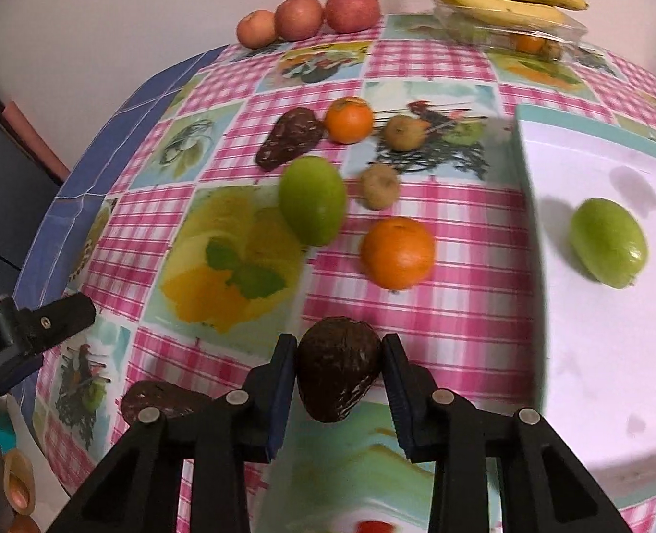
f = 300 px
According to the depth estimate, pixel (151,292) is 18.8 centimeters from the camera.
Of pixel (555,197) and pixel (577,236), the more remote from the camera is pixel (555,197).
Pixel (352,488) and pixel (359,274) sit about 10.9 centimeters from each other.
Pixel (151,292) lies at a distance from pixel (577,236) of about 27.0 centimeters.
